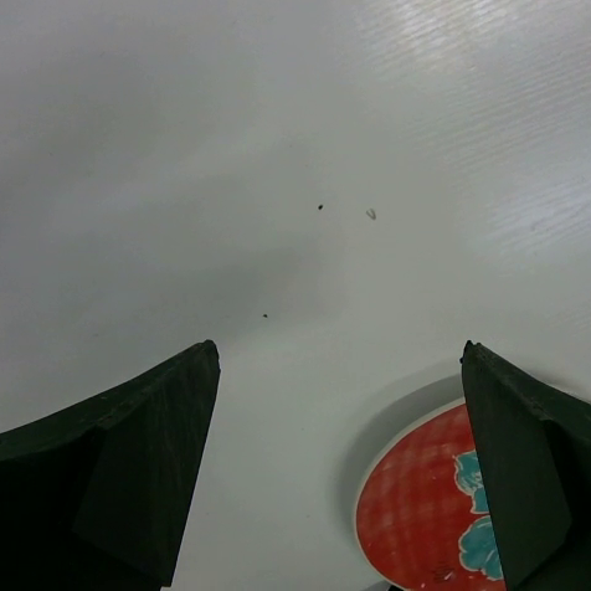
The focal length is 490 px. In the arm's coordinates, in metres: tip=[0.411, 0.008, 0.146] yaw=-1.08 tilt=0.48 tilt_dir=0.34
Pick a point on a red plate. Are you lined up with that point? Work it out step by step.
Red plate: at (424, 522)
Spot straight below the gripper: (328, 233)
Gap right in the image ≈ 0.066 m
Gap up in the image ≈ -0.231 m
Image right, in the arm's axes = (cos(yaw), sin(yaw)) = (cos(-1.08), sin(-1.08)) = (0.471, -0.882)
Image up, in the arm's axes = (-sin(yaw), cos(yaw)) = (0.882, 0.471)
Move = gap right × image right + gap up × image up = 0.066 × (0.471, -0.882) + (-0.231) × (0.882, 0.471) = (-0.173, -0.167) m
New position = tip + move = (0.411, 0.008) + (-0.173, -0.167) = (0.238, -0.159) m
Distance to move = √((-0.173)² + (-0.167)²) = 0.240 m
Lined up (within 0.02 m)? 0.240 ≥ 0.02, so no
